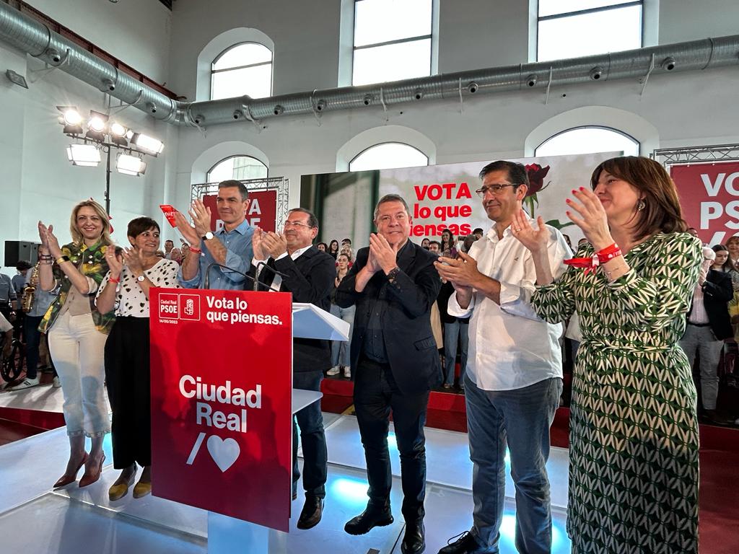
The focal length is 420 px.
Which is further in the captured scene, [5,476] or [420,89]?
[420,89]

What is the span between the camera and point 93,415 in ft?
7.59

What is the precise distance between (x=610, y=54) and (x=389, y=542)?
22.5ft

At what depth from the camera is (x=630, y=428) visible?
1.11 metres

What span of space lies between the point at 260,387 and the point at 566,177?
18.0ft

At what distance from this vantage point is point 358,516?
195cm

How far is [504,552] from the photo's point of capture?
1.78m

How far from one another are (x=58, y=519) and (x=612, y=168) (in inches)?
108

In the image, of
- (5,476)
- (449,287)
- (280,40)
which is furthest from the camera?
(280,40)

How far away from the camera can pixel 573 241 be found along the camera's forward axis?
5.77 metres

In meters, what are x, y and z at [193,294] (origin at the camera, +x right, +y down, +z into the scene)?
(-0.50, 0.05, 1.19)

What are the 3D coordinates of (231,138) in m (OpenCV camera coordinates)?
(-2.92, -2.92, 8.94)

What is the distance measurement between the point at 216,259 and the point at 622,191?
1716 mm

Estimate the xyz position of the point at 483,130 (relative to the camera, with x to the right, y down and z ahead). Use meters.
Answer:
(1.92, -2.47, 7.17)

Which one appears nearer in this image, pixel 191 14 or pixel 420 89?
pixel 420 89

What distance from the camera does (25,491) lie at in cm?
226

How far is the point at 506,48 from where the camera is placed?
7098mm

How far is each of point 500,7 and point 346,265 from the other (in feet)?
17.5

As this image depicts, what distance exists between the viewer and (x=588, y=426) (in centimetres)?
120

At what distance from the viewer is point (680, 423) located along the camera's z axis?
1071 mm

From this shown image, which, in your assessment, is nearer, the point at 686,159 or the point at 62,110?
the point at 686,159

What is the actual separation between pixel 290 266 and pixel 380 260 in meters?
0.48

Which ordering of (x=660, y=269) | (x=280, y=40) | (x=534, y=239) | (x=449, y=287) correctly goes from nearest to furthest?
(x=660, y=269), (x=534, y=239), (x=449, y=287), (x=280, y=40)
